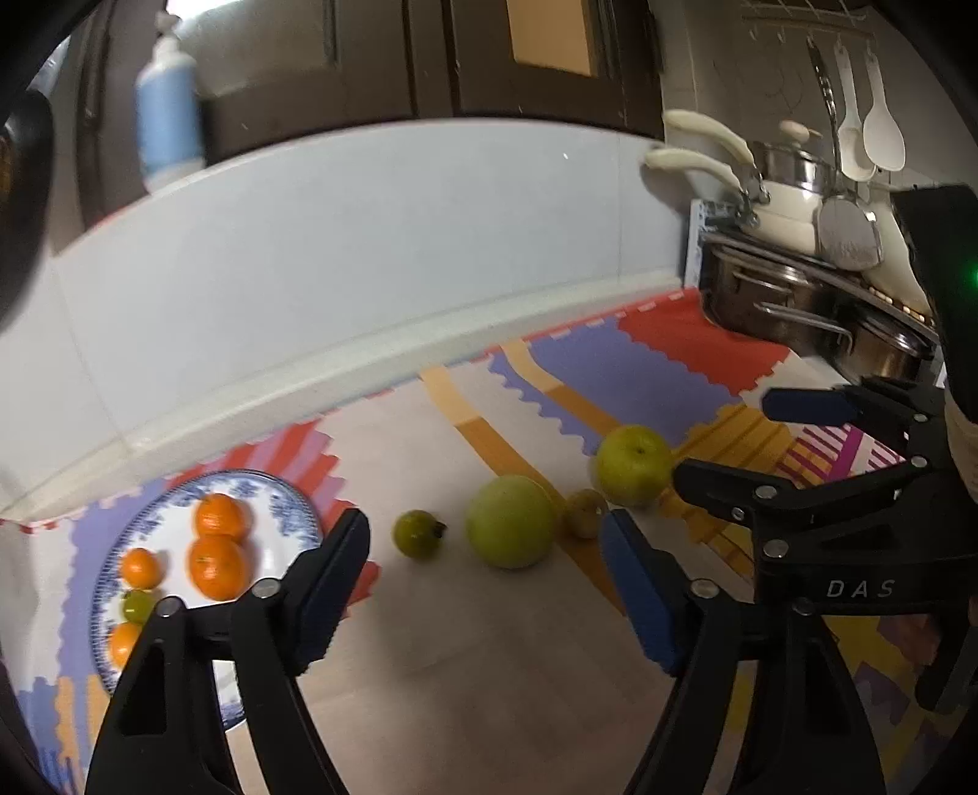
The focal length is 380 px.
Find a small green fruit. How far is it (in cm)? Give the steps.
Location: (415, 531)
Opposite edges: (395, 523), (440, 545)
Size in the image = √((440 - 395)² + (545 - 523)²) = 50 px
Physical size ≈ 2.7 cm
Distance = focal length · physical size / size in the image = 380 · 2.7 / 50 = 20.5 cm
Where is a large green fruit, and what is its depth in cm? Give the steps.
Location: (511, 520)
Opposite edges: (471, 544), (551, 502)
Size in the image = √((551 - 471)² + (544 - 502)²) = 90 px
Physical size ≈ 4.6 cm
Distance = focal length · physical size / size in the image = 380 · 4.6 / 90 = 19.4 cm
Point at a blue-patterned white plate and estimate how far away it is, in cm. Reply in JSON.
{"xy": [283, 517], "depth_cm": 21.9}
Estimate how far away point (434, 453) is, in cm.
27.8
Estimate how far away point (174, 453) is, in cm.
25.6
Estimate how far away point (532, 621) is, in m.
0.165
